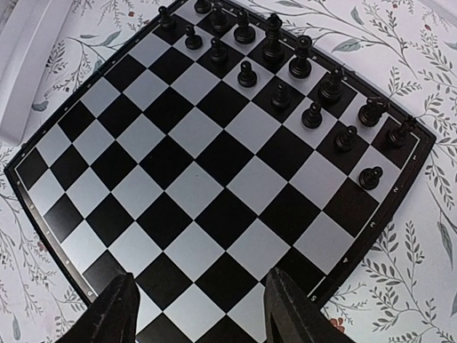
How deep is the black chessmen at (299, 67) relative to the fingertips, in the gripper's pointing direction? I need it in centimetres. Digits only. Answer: 16.5
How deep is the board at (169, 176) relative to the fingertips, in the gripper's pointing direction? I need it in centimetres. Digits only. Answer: 12.7
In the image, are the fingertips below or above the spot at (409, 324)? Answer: above
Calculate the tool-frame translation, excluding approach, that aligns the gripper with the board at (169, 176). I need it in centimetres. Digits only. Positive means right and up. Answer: -2.0, -3.8
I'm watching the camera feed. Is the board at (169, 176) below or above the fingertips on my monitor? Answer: above
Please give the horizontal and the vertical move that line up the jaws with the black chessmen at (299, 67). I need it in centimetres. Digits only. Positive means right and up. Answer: 8.2, 3.7
